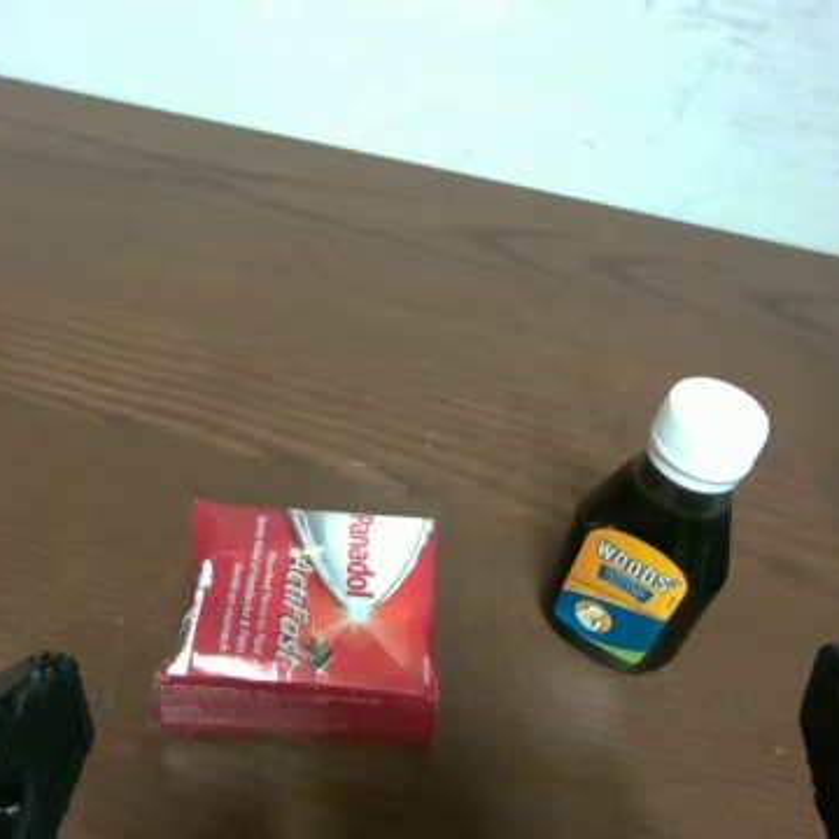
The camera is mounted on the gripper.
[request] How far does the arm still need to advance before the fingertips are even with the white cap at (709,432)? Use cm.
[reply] Close to 12.1 cm.
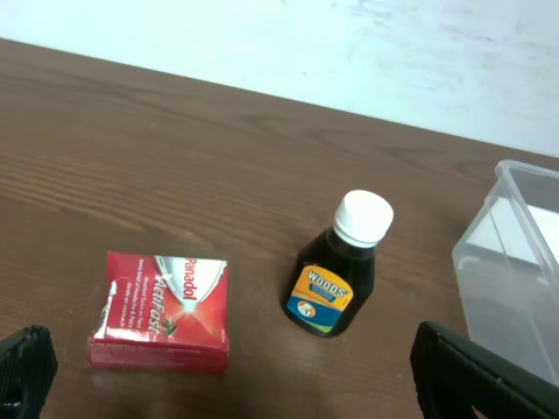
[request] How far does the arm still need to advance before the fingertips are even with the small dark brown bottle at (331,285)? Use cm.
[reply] Close to 12.7 cm.
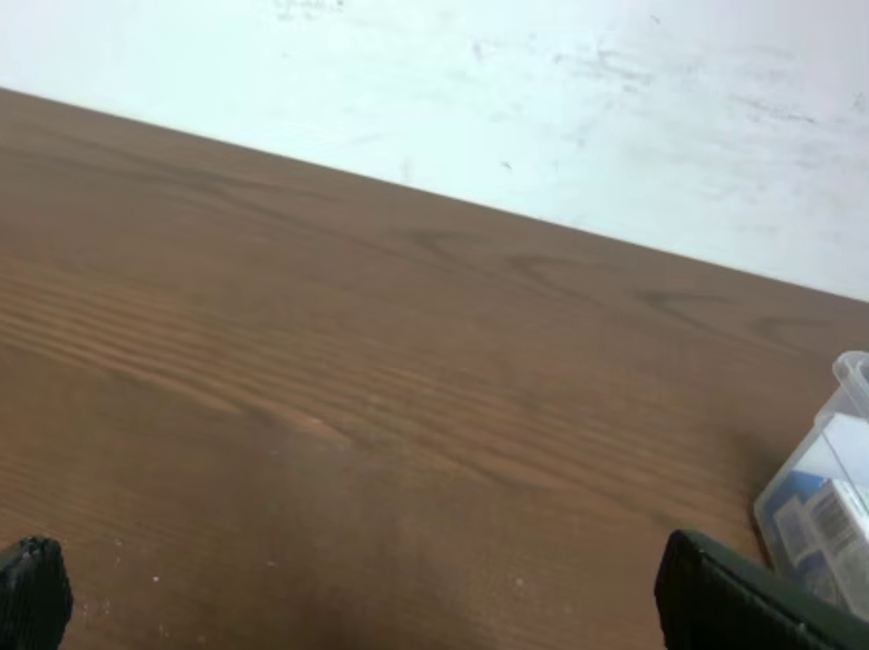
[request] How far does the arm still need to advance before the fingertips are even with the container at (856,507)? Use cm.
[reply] Close to 14.3 cm.
